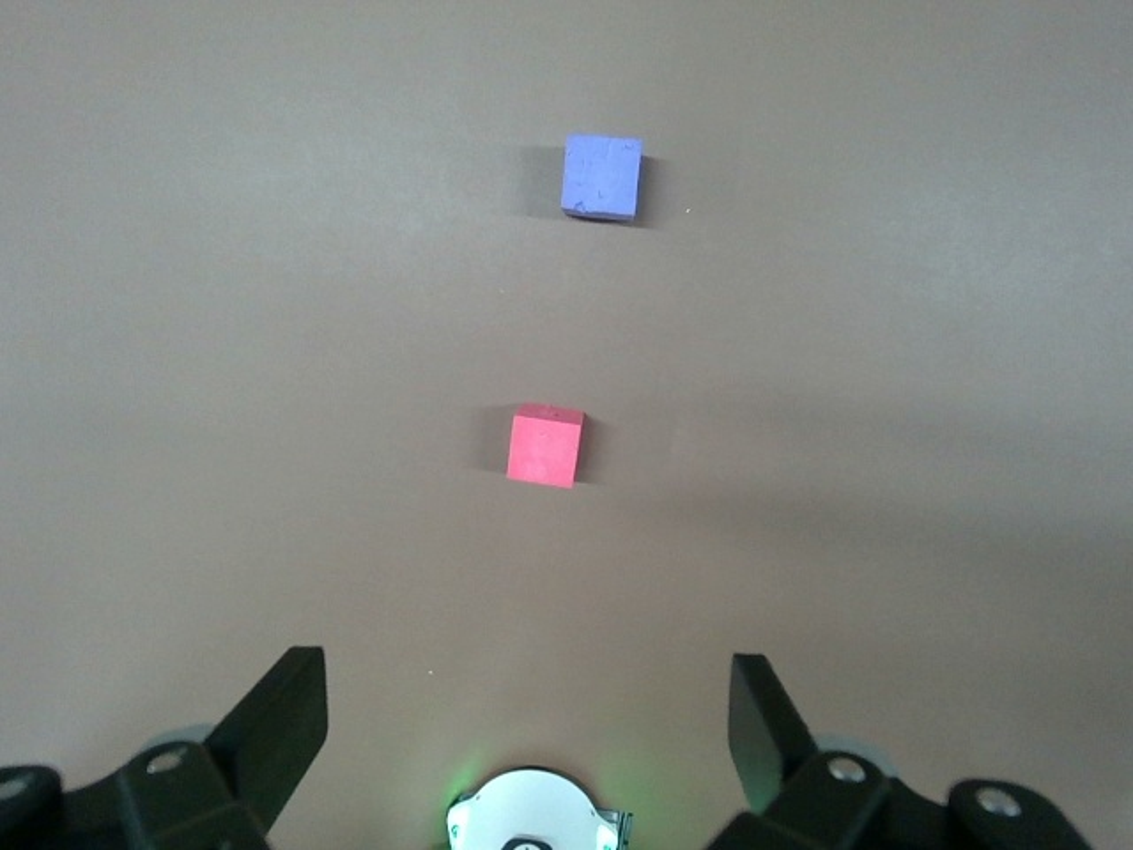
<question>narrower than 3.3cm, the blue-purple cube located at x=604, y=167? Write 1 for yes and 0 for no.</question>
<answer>0</answer>
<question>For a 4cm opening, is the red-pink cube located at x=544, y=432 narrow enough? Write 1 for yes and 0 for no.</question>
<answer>0</answer>
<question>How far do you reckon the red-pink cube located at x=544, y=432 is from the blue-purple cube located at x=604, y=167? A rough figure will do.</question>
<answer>23cm</answer>
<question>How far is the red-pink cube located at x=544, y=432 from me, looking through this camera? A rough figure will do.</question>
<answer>61cm</answer>
